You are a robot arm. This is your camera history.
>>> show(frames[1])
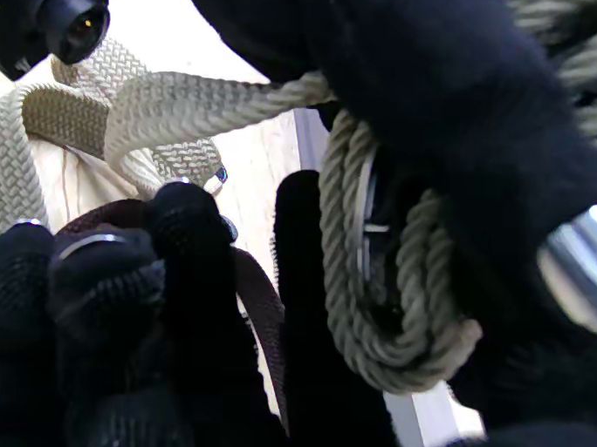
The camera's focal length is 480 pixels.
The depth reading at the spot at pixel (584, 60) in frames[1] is 8.7 centimetres.
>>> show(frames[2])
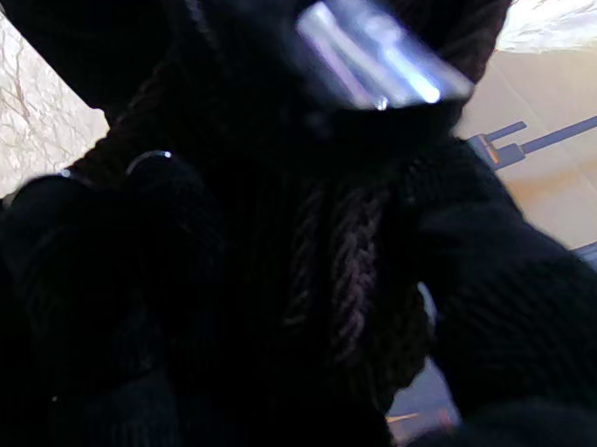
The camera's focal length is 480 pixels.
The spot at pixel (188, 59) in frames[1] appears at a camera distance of 53.5 centimetres.
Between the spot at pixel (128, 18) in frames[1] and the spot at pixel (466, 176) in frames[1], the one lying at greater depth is the spot at pixel (128, 18) in frames[1].
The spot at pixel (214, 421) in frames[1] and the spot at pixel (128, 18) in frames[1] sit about 43.0 centimetres from each other.
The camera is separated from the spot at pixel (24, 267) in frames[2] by 6.6 centimetres.
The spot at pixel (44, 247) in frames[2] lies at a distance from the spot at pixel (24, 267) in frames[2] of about 0.4 centimetres.
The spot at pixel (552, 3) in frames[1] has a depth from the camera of 9.0 centimetres.
